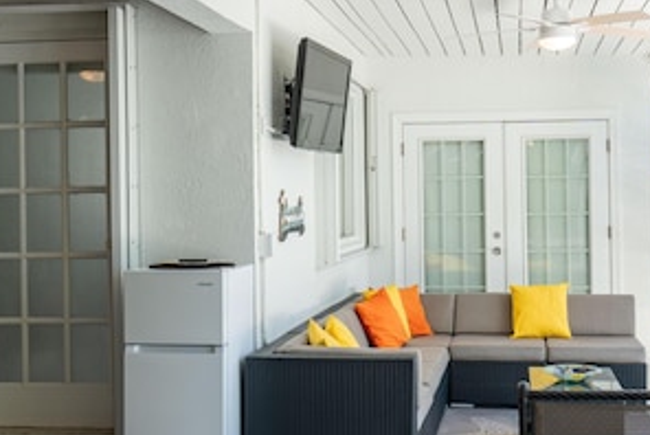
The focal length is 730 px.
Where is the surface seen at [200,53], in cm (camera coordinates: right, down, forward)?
(-61, -84, 384)

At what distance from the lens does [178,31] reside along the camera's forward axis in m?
3.87

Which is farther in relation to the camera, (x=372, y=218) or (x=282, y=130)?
(x=372, y=218)

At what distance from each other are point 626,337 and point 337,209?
239 cm

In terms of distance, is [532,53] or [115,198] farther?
[532,53]

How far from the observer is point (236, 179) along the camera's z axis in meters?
3.78

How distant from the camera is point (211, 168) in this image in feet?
12.5

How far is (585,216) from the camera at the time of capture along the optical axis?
21.0 ft

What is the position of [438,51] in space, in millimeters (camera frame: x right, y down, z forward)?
(1027, -1489, 6417)

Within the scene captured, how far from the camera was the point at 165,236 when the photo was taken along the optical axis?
3888 mm

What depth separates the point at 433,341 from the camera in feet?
17.5

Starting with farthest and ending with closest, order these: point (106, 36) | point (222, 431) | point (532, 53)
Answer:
point (532, 53) > point (106, 36) > point (222, 431)

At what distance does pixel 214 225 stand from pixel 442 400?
207 cm

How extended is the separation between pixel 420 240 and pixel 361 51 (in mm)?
1821

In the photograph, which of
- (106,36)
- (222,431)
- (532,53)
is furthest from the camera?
(532,53)

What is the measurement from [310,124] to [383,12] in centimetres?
119

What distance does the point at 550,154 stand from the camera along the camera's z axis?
6.49 metres

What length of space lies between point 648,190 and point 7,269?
5063mm

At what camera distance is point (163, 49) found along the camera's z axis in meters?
3.89

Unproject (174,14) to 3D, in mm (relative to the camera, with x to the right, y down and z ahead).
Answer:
(-705, -983, 3635)

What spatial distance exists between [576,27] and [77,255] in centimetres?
314

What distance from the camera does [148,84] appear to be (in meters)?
3.90

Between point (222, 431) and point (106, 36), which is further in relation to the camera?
point (106, 36)
